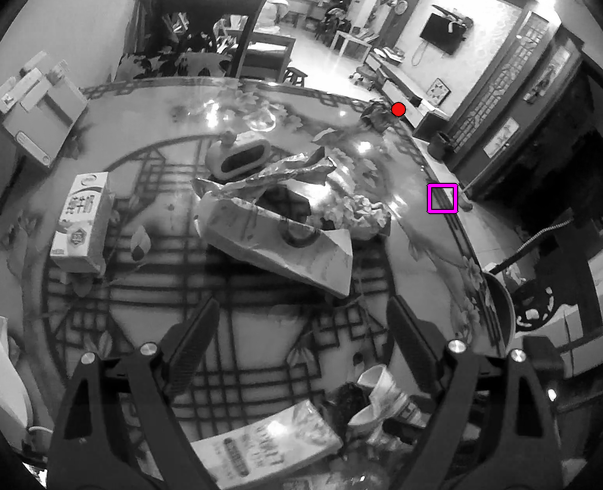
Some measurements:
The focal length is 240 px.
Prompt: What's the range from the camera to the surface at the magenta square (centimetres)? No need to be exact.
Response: 43

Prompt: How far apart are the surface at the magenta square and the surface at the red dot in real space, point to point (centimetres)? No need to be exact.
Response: 275

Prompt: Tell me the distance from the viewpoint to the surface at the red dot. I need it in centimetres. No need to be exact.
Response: 248

